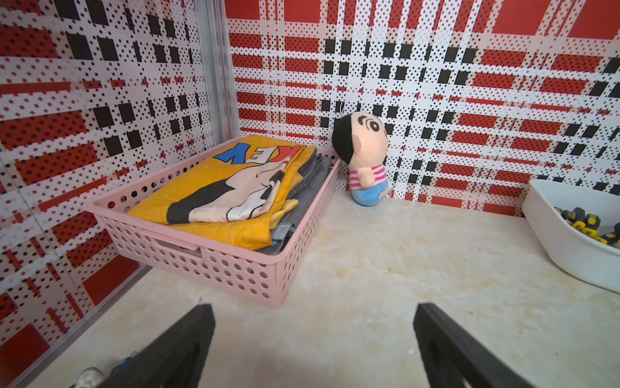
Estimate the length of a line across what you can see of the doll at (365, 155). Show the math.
Real size ≈ 16.0 cm
Edge pixels: (350, 114), (382, 198)
Size in the image = sqrt((382 - 350)^2 + (198 - 114)^2) = 90 px
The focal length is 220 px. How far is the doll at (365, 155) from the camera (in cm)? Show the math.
Distance from the camera = focal length * real size / size in the image = 220 * 16.0 / 90 = 39.1 cm
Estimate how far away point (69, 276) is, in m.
0.26
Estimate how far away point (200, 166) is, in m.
0.36
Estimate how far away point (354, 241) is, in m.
0.36
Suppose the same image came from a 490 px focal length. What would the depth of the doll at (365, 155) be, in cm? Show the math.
Distance from the camera = focal length * real size / size in the image = 490 * 16.0 / 90 = 87.1 cm
